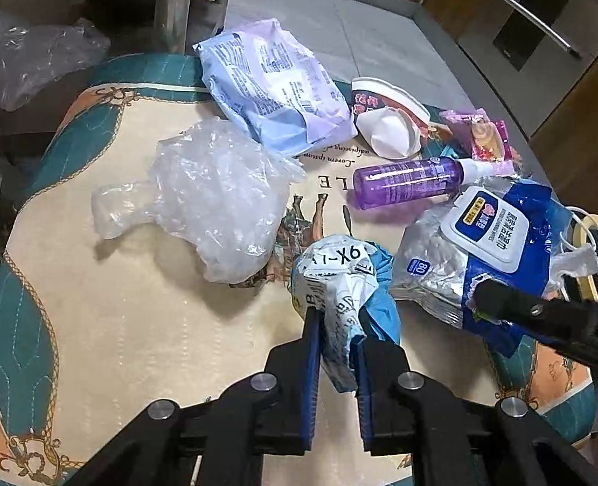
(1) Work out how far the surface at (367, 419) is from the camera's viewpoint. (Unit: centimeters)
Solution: 7.0cm
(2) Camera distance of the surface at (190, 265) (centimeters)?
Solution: 20.0cm
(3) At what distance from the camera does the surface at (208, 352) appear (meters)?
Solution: 0.175m
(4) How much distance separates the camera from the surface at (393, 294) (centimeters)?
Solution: 20.8cm
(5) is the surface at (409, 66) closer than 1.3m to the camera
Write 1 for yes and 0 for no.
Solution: 1
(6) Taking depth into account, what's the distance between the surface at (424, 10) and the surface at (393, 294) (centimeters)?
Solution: 166.5cm
